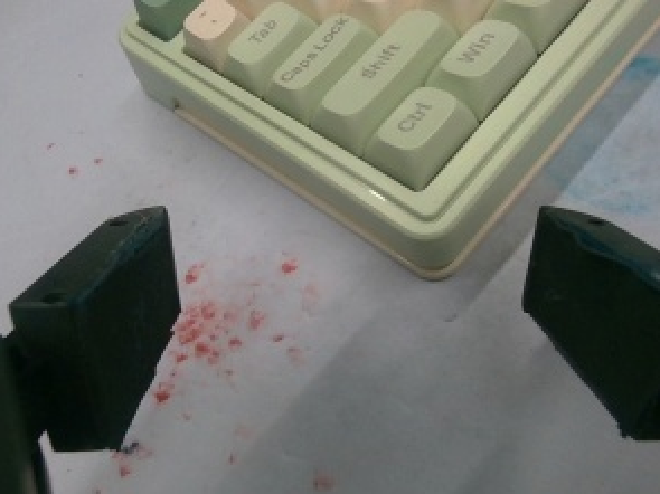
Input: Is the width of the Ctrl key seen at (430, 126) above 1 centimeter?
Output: yep
